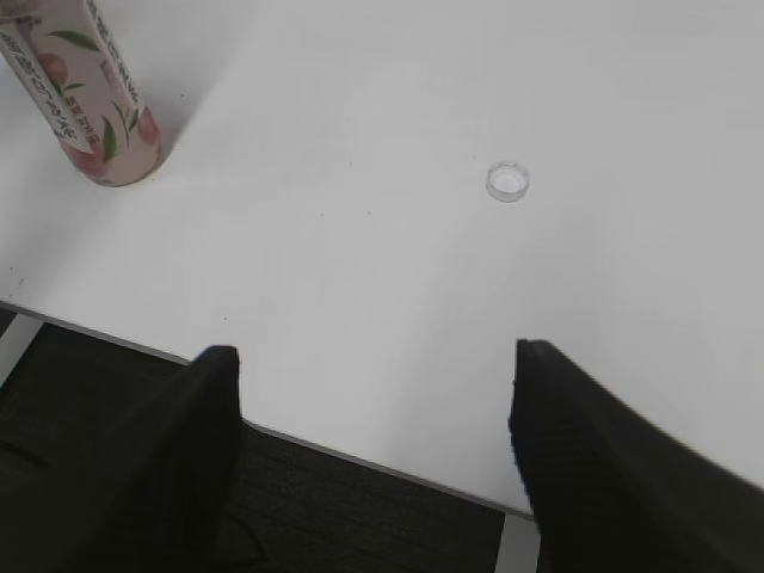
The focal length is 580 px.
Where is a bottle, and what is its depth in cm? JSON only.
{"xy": [94, 114], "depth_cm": 37.3}
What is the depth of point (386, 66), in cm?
49.4
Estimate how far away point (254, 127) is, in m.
0.46
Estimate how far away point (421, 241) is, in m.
0.41
